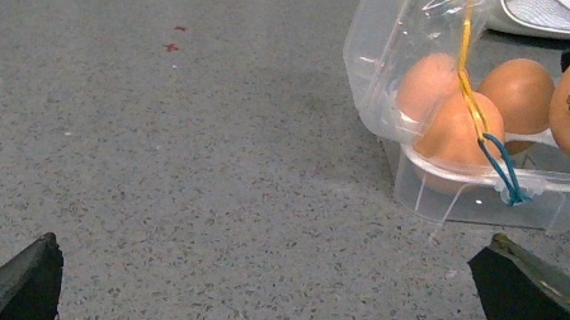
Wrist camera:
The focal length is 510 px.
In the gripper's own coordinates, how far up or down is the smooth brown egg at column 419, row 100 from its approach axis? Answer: 38 millimeters down.
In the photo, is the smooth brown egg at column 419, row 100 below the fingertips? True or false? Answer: False.
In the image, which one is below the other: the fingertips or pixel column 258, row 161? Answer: The fingertips.
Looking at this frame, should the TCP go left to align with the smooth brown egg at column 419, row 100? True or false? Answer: False.
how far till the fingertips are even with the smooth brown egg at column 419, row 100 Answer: 153 millimeters.
